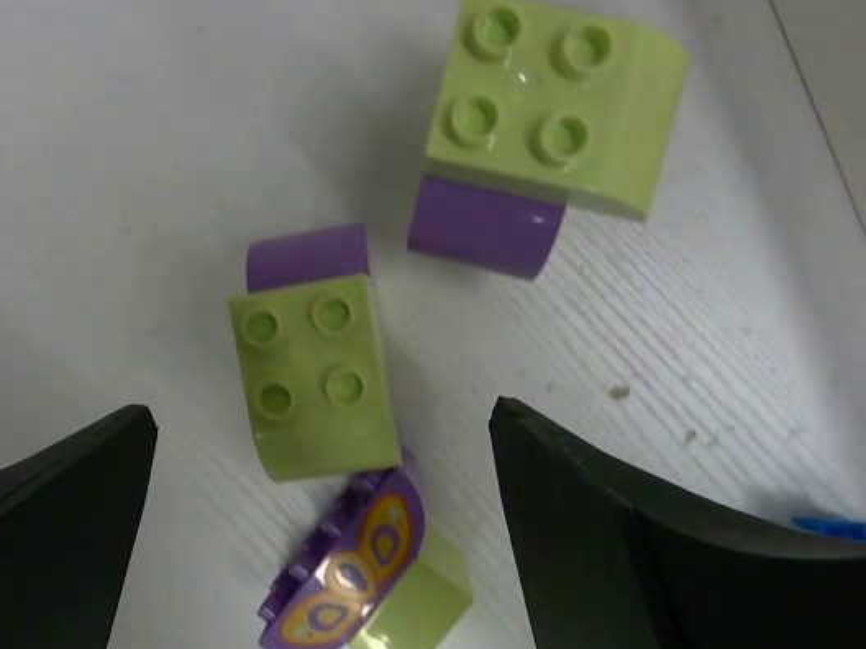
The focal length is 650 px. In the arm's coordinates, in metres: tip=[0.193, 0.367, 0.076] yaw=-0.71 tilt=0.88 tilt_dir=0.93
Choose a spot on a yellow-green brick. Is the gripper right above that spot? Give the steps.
Yellow-green brick: pixel (430, 597)
Where the gripper would land: (321, 416)
Gap right in the image ≈ 0.025 m
Gap up in the image ≈ -0.051 m
Image right, in the arm's axes = (cos(yaw), sin(yaw)) = (cos(-0.71), sin(-0.71)) = (0.758, -0.652)
Image up, in the arm's axes = (-sin(yaw), cos(yaw)) = (0.652, 0.758)
Move = gap right × image right + gap up × image up = 0.025 × (0.758, -0.652) + (-0.051) × (0.652, 0.758) = (-0.014, -0.055) m
Goal = tip + move = (0.193, 0.367) + (-0.014, -0.055) = (0.179, 0.312) m
Distance to move = √((-0.014)² + (-0.055)²) = 0.057 m
Lined up (within 0.02 m)? 0.057 ≥ 0.02, so no
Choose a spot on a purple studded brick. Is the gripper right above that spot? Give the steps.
Purple studded brick: pixel (474, 225)
Where the gripper would land: (321, 416)
Gap right in the image ≈ 0.035 m
Gap up in the image ≈ 0.042 m
Image right, in the arm's axes = (cos(yaw), sin(yaw)) = (cos(-0.71), sin(-0.71)) = (0.758, -0.652)
Image up, in the arm's axes = (-sin(yaw), cos(yaw)) = (0.652, 0.758)
Move = gap right × image right + gap up × image up = 0.035 × (0.758, -0.652) + 0.042 × (0.652, 0.758) = (0.054, 0.009) m
Goal = tip + move = (0.193, 0.367) + (0.054, 0.009) = (0.247, 0.376) m
Distance to move = √(0.054² + 0.009²) = 0.055 m
Lined up (within 0.02 m)? 0.055 ≥ 0.02, so no
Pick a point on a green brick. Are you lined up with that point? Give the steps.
Green brick: pixel (558, 105)
Where the gripper would land: (321, 416)
Gap right in the image ≈ 0.048 m
Gap up in the image ≈ 0.060 m
Image right, in the arm's axes = (cos(yaw), sin(yaw)) = (cos(-0.71), sin(-0.71)) = (0.758, -0.652)
Image up, in the arm's axes = (-sin(yaw), cos(yaw)) = (0.652, 0.758)
Move = gap right × image right + gap up × image up = 0.048 × (0.758, -0.652) + 0.060 × (0.652, 0.758) = (0.076, 0.014) m
Goal = tip + move = (0.193, 0.367) + (0.076, 0.014) = (0.269, 0.381) m
Distance to move = √(0.076² + 0.014²) = 0.077 m
Lined up (within 0.02 m)? 0.077 ≥ 0.02, so no
